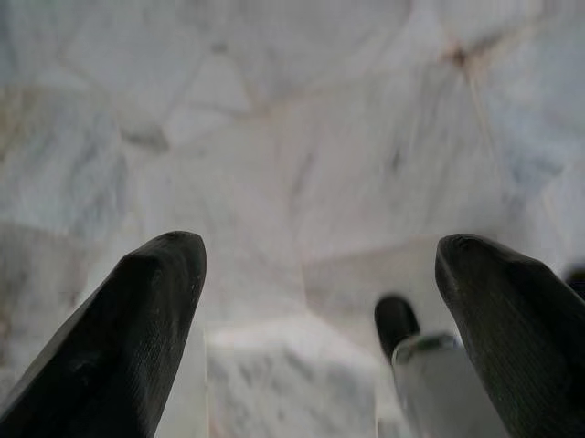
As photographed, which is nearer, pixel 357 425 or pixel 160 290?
pixel 160 290

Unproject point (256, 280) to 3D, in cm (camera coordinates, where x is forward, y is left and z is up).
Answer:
(71.9, 8.0, -12.3)

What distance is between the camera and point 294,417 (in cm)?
68.4

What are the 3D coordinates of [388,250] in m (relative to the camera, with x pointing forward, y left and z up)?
(0.679, -0.166, -0.061)

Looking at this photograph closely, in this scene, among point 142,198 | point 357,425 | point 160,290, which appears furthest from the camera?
point 142,198

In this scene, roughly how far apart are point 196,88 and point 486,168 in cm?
61.4

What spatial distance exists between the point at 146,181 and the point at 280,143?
1.009ft

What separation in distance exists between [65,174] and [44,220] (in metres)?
0.12

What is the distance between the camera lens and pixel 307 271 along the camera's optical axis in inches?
27.59

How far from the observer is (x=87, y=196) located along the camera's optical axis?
2.729ft

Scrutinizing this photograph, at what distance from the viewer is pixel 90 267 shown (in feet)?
2.69

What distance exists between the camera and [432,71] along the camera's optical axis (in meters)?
0.71

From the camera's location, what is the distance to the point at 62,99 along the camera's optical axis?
86.1cm

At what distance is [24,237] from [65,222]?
117mm

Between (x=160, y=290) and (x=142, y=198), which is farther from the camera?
(x=142, y=198)

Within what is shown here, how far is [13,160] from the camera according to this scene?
0.87 meters

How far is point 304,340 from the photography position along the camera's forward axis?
691mm

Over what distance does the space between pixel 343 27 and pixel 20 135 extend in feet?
2.58

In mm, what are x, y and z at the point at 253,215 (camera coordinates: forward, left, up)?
(735, 87, 3)

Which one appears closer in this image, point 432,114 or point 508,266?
point 508,266

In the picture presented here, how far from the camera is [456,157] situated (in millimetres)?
682

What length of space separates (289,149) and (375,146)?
0.549ft

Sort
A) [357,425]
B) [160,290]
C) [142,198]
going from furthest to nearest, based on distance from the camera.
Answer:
1. [142,198]
2. [357,425]
3. [160,290]
